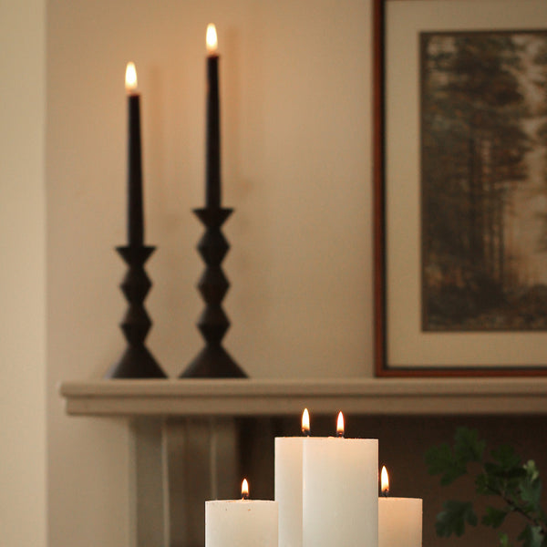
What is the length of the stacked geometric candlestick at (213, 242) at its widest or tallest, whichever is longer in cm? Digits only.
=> 52
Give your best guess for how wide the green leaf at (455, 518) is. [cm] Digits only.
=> 5
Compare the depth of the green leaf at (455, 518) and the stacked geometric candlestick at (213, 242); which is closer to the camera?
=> green leaf
